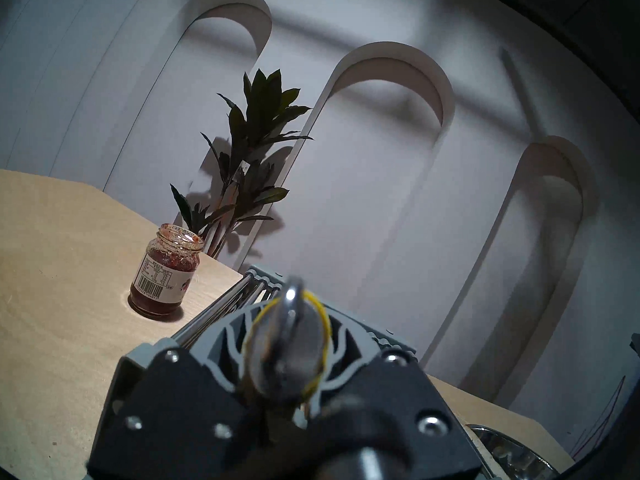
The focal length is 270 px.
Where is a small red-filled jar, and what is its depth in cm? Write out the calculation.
Position in the image: (171, 261)
Endpoints: (145, 315), (185, 229)
Apparent span = √((185 − 145)² + (315 − 229)²) = 95 px
Real span ≈ 10.0 cm
Depth = focal length × real span / apparent span = 270 × 10.0 / 95 = 28.4 cm
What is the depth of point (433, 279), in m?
1.536
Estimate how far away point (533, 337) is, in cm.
157.5
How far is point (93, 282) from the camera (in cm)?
27.0
